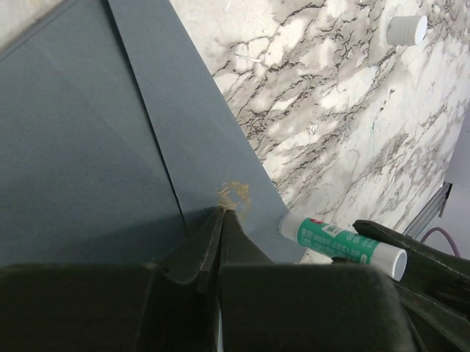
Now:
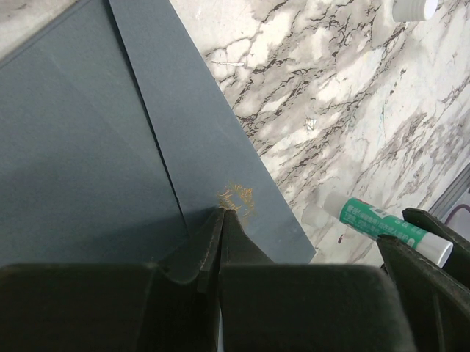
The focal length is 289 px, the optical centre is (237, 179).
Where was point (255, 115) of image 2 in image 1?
[267, 112]
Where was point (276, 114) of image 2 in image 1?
[284, 113]
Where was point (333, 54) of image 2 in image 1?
[336, 65]
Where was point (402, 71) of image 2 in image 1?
[391, 91]
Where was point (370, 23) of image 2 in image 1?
[368, 41]
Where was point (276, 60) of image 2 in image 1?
[289, 62]
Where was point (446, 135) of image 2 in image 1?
[423, 157]
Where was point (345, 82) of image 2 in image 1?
[344, 93]
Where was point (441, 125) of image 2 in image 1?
[420, 147]
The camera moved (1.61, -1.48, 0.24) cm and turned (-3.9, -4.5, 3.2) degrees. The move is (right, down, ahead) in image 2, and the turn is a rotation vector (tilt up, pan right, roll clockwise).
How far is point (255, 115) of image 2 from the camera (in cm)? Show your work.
In image 1: (267, 112)
Lens distortion: small
Without the rotation = (267, 112) rotated by (3.9, 4.5, -3.2) degrees = (286, 88)
Shift in x = 286 - 255 = 31 px
Pixels from centre = 286 - 237 = 49 px
Depth = (focal length * move right - pixels from centre * move ahead) / shift = (289 * 1.61 - 49 * 0.24) / 31 = (465.29 - 11.76) / 31 = 453.53 / 31 = 14.6 cm
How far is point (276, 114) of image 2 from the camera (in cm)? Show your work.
In image 1: (284, 113)
Lens distortion: small
Without the rotation = (284, 113) rotated by (3.9, 4.5, -3.2) degrees = (304, 87)
Shift in x = 304 - 276 = 28 px
Pixels from centre = 304 - 237 = 67 px
Depth = (focal length * move right - pixels from centre * move ahead) / shift = (289 * 1.61 - 67 * 0.24) / 28 = (465.29 - 16.08) / 28 = 449.21 / 28 = 16.0 cm
